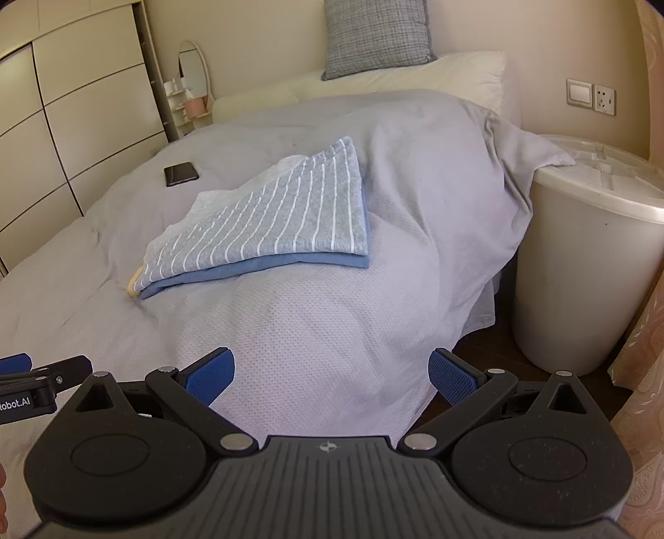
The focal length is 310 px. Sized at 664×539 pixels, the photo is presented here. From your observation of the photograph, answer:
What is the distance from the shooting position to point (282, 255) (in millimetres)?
303

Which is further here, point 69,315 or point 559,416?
point 69,315

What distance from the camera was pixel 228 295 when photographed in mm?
285

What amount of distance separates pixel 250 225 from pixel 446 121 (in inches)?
17.52

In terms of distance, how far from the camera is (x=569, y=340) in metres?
0.56

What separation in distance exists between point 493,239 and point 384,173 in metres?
0.21

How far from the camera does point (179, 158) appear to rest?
729 millimetres

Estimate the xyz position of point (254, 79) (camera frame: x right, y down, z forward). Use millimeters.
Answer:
(-365, -1022, 1248)

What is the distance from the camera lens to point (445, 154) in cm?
44.8

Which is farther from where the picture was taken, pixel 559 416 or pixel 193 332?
pixel 193 332

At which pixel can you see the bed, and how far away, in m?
[291,332], 0.256 m

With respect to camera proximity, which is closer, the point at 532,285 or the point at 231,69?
the point at 532,285

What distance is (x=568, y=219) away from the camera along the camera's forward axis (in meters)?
0.43

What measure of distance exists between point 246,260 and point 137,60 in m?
2.26

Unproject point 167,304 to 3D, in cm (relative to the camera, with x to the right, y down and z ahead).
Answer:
(-17.5, 1.9, 30.6)

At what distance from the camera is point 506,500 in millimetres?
37

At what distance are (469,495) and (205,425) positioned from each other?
0.06 metres

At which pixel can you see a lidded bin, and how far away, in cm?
(581, 265), 45.3 cm

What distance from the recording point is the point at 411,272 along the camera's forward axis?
32.7 centimetres
